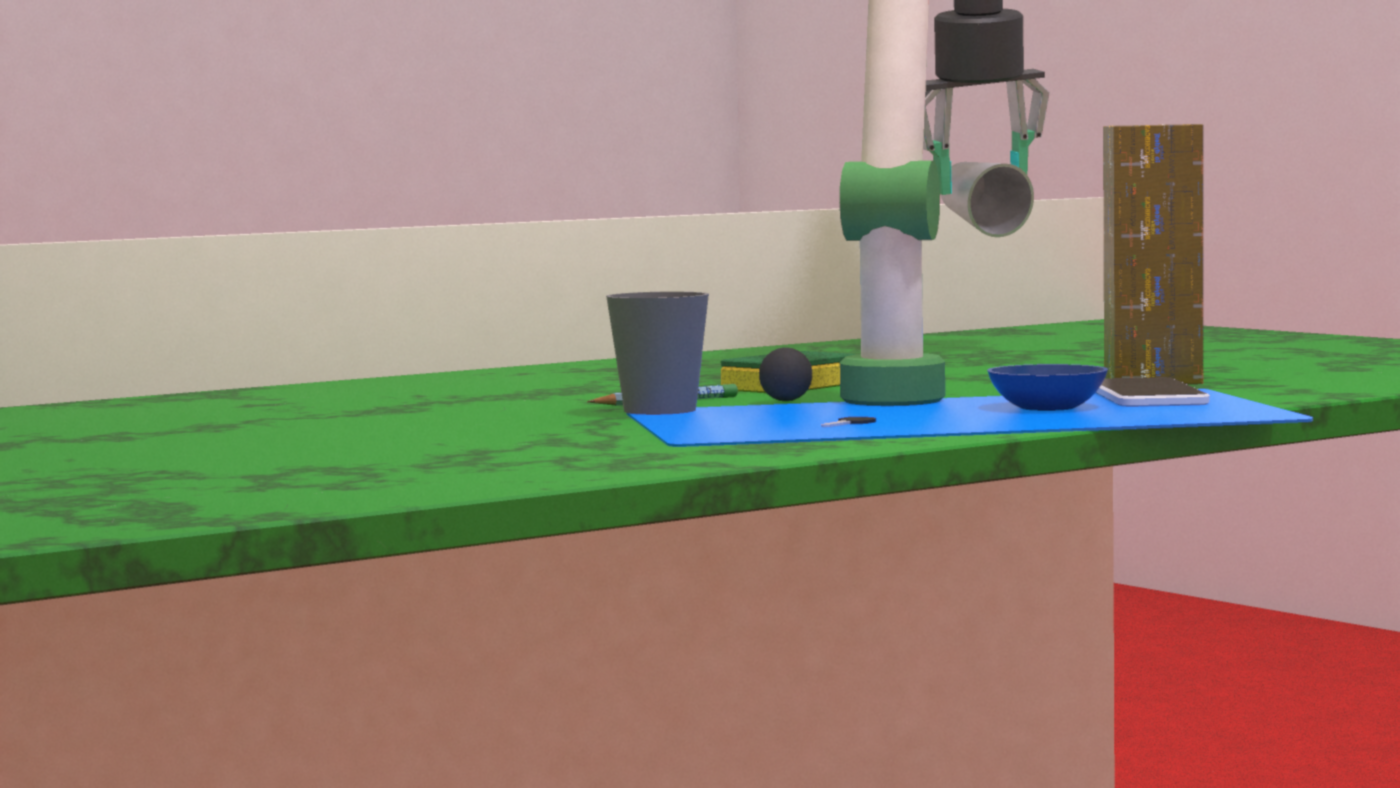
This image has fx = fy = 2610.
distance from camera to the ball at [785, 374]: 204 centimeters.
distance from camera to the cup at [991, 196]: 251 centimeters.
distance from camera to the spot at [1107, 282]: 219 centimeters.
distance from camera to the phone at [1151, 392]: 200 centimeters.
distance from camera to the spot at [675, 305]: 197 centimeters.
